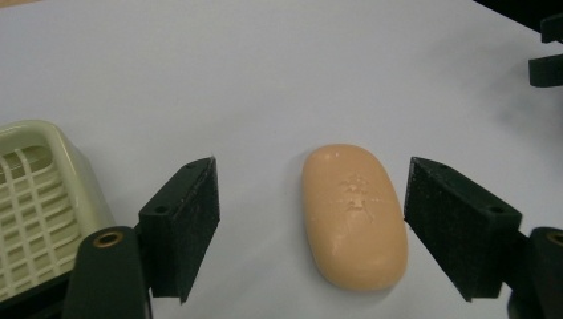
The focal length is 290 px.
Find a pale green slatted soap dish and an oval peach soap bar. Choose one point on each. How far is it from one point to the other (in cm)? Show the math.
Pale green slatted soap dish: at (36, 205), depth: about 15.1 cm
Oval peach soap bar: at (352, 215), depth: about 15.6 cm
Difference across the image: about 16.8 cm
Depth difference = 15.6 - 15.1 = 0.5 cm
Total distance = sqrt(difference across the image^2 + depth difference^2) = sqrt(16.8^2 + 0.5^2) = 16.8 cm
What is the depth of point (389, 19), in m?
0.33
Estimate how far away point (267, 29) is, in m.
0.29
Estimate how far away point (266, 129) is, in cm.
21.8
